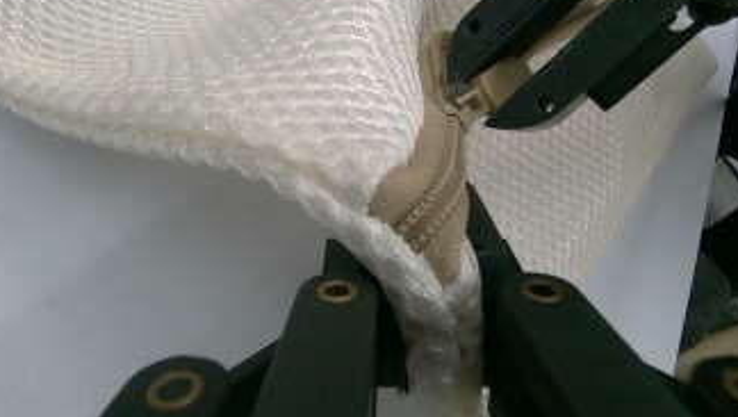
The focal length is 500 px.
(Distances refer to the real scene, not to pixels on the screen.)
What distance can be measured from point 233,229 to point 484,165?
79 mm

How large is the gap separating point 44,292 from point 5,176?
2.7 cm

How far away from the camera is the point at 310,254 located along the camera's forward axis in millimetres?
115

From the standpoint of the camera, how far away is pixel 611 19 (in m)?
0.084

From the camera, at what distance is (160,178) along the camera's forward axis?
0.117 m

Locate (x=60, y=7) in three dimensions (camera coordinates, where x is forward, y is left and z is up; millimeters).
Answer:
(109, 71, 46)

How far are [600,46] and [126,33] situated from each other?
10.6cm

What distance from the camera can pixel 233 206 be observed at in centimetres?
12.0

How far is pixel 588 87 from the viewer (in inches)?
3.51

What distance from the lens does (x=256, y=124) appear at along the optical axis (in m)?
0.077

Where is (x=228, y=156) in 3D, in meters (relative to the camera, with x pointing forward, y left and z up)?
(0.078, 0.022, 0.008)

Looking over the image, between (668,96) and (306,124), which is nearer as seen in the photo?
(306,124)

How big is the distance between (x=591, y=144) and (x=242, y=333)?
0.134 metres

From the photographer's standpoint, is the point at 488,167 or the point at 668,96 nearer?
the point at 488,167

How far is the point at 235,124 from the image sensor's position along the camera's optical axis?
0.253ft

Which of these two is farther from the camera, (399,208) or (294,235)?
(294,235)

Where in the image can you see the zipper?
(429, 203)

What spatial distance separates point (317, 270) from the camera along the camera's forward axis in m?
0.114
